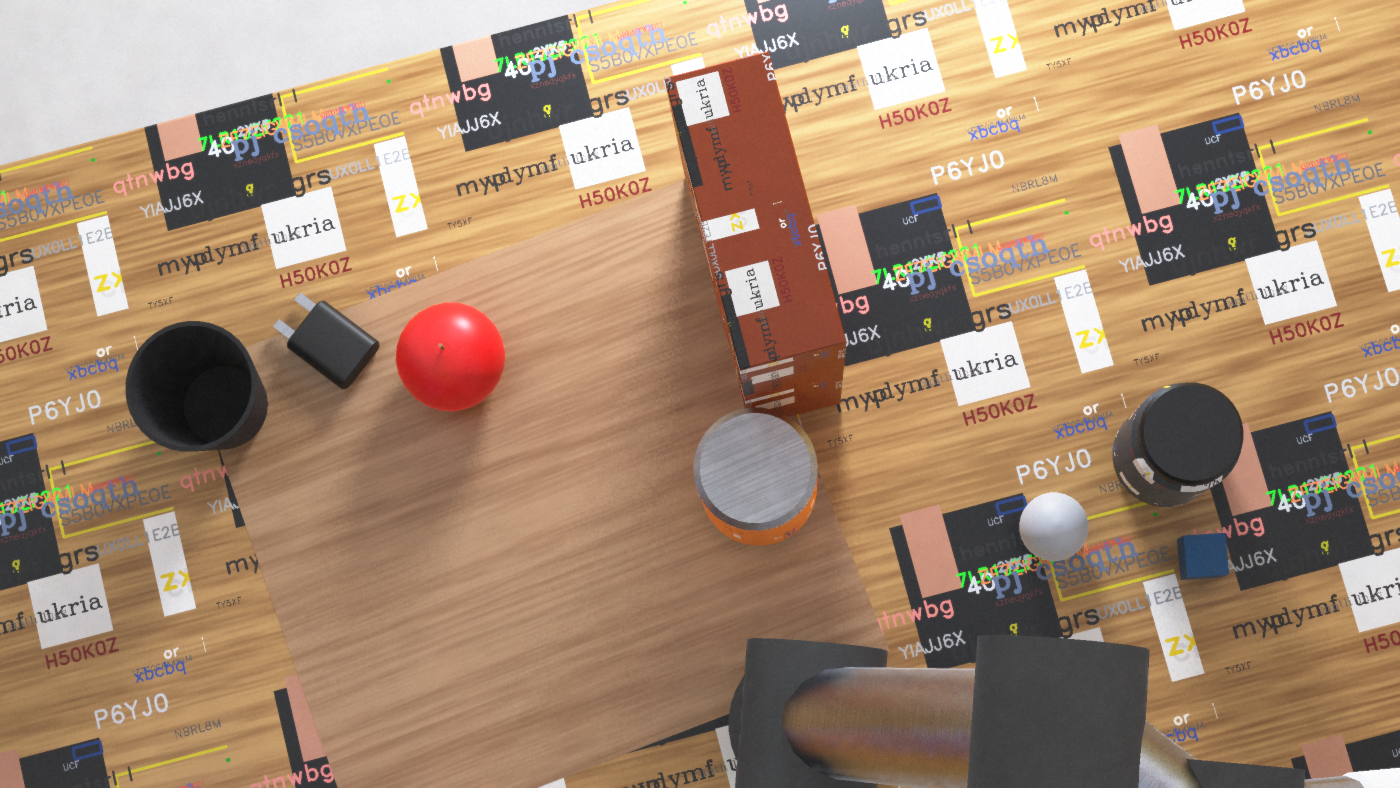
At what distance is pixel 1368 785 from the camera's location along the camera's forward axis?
3.538ft

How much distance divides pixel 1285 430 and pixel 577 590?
0.462 meters

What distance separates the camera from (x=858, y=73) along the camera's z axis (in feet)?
5.019

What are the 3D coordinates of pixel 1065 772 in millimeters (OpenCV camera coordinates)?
(159, 164, 1010)

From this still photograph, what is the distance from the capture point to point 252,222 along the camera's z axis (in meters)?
1.533

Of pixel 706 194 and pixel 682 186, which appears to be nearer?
pixel 706 194

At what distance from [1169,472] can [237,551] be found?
591 millimetres

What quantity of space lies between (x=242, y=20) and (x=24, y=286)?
2.533 ft

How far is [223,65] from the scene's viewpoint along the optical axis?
88.29 inches

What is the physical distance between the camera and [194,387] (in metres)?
1.513

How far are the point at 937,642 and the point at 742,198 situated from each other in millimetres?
346

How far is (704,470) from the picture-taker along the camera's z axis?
1383mm

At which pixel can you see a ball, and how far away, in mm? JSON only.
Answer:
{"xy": [1053, 526], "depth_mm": 1437}

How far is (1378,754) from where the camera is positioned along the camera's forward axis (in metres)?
1.449

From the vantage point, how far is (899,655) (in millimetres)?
1471

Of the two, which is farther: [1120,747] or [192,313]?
[192,313]

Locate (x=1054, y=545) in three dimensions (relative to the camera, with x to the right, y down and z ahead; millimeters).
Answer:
(219, 94, 1439)

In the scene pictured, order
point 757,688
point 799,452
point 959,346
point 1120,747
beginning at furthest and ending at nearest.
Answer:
point 959,346
point 799,452
point 757,688
point 1120,747

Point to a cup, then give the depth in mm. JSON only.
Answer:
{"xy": [195, 389], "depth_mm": 1513}
